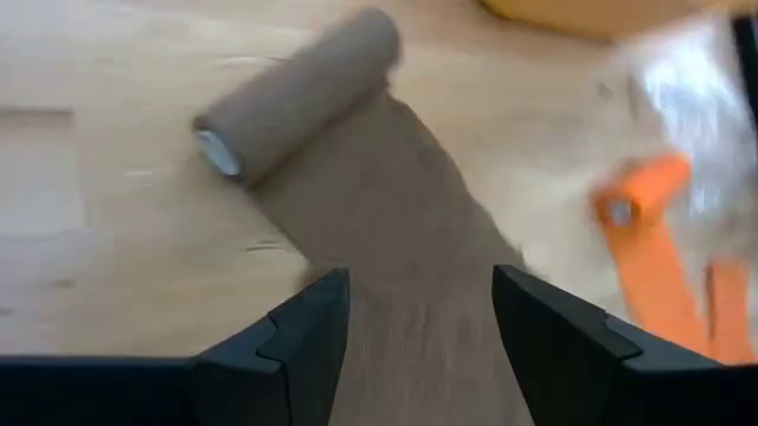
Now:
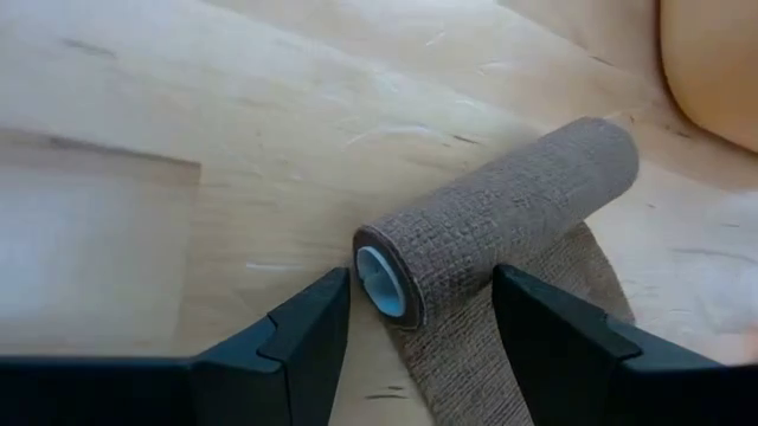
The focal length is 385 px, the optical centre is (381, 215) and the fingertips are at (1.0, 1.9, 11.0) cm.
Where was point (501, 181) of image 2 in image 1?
[296, 72]
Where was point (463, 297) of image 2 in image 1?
[286, 157]
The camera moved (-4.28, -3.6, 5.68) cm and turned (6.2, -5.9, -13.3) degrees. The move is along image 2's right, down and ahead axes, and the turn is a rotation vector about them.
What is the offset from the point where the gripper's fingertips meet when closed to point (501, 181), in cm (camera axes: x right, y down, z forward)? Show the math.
Same point in image 1: (296, 72)
Lens distortion: small
Without the rotation = (296, 72) rotated by (-6.2, 5.9, 13.3) degrees = (367, 109)
Disparity in x = 367 − 501 = -134 px
Pixels from centre = 367 − 381 = -14 px
Depth = (focal length × move right − pixels from centre × move ahead) ÷ disparity = (385 × (-4.28) − (-14) × 5.68) ÷ (-134) = (-1647.8 − (-79.52)) ÷ (-134) = -1568.28 ÷ (-134) = 11.7 cm
Right of the camera = (x − centre x) × depth ÷ focal length = (501 − 381) × 11.7 ÷ 385 = 3.6 cm
Down from the camera = (y − centre y) × depth ÷ focal length = (181 − 215) × 11.7 ÷ 385 = -1.0 cm
From the fingertips = (right, down, depth) − fingertips = (3.6, -1.0, 11.7) − (1.0, 1.9, 11.0) = (2.6, -2.9, 0.7) cm
Is that point where the fingertips would close? no
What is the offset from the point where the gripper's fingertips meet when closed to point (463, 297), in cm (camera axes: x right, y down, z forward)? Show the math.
Same point in image 1: (286, 157)
Lens distortion: small
Without the rotation = (286, 157) rotated by (-6.2, 5.9, 13.3) degrees = (338, 184)
Disparity in x = 338 − 463 = -125 px
Pixels from centre = 338 − 381 = -43 px
Depth = (focal length × move right − pixels from centre × move ahead) ÷ disparity = (385 × (-4.28) − (-43) × 5.68) ÷ (-125) = (-1647.8 − (-244.24)) ÷ (-125) = -1403.56 ÷ (-125) = 11.2 cm
Right of the camera = (x − centre x) × depth ÷ focal length = (463 − 381) × 11.2 ÷ 385 = 2.4 cm
Down from the camera = (y − centre y) × depth ÷ focal length = (297 − 215) × 11.2 ÷ 385 = 2.4 cm
From the fingertips = (right, down, depth) − fingertips = (2.4, 2.4, 11.2) − (1.0, 1.9, 11.0) = (1.4, 0.5, 0.2) cm
Is that point where the fingertips would close? yes
